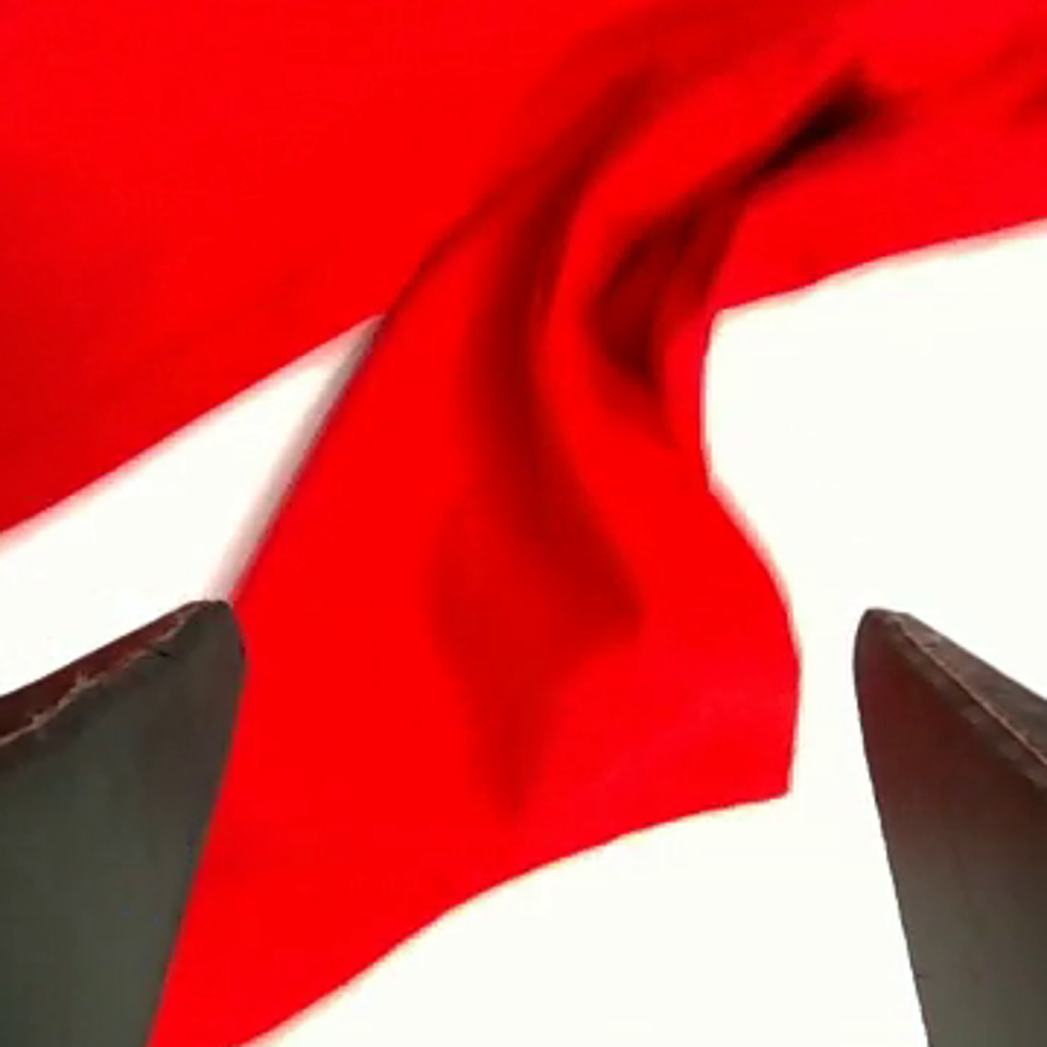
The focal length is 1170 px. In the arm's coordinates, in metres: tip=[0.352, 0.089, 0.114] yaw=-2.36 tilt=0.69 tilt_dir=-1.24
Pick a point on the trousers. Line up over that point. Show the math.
Trousers: pixel (549, 555)
Where the gripper would land: (412, 459)
Error right in the image: about 0.027 m
Error up in the image: about -0.023 m
Image right, in the arm's axes = (cos(yaw), sin(yaw)) = (cos(-2.36), sin(-2.36)) = (-0.710, -0.704)
Image up, in the arm's axes = (-sin(yaw), cos(yaw)) = (0.704, -0.710)
Move = error right * image right + error up * image up = 0.027 * (-0.710, -0.704) + (-0.023) * (0.704, -0.710) = (-0.035, -0.003) m
Goal = tip + move = (0.352, 0.089) + (-0.035, -0.003) = (0.317, 0.086) m
Length of the move = sqrt((-0.035)^2 + (-0.003)^2) = 0.035 m
Already lined up (within 0.02 m)? 0.035 >= 0.02, so no
